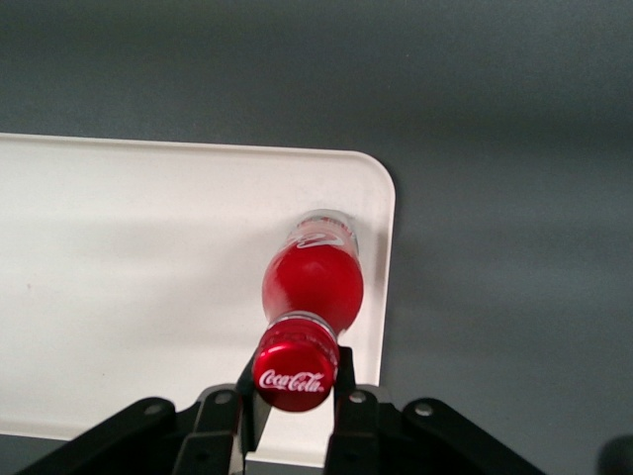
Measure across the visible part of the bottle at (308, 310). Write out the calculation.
Real span ≈ 4.3 cm
Edges: (263, 305), (356, 316)
Span in the image = √((356 - 263)² + (316 - 305)²) = 94 px
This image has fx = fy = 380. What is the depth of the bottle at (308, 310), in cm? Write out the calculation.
Distance from the camera = focal length × real span / span in the image = 380 × 4.3 / 94 = 17.4 cm
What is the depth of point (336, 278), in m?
0.170
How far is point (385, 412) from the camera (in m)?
0.107
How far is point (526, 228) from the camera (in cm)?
29.7
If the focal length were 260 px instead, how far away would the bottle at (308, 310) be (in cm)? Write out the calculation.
Distance from the camera = focal length × real span / span in the image = 260 × 4.3 / 94 = 11.9 cm
